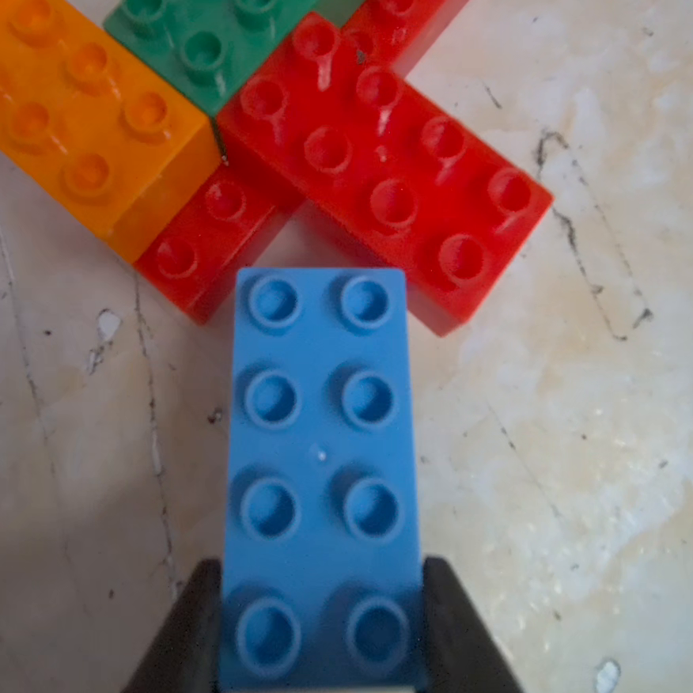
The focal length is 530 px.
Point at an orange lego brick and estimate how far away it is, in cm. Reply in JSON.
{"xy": [54, 91], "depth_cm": 10.6}
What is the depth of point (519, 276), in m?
0.141
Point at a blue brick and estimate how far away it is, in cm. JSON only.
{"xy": [323, 529], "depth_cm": 8.3}
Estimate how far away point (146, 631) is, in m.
0.122
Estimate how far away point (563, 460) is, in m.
0.132
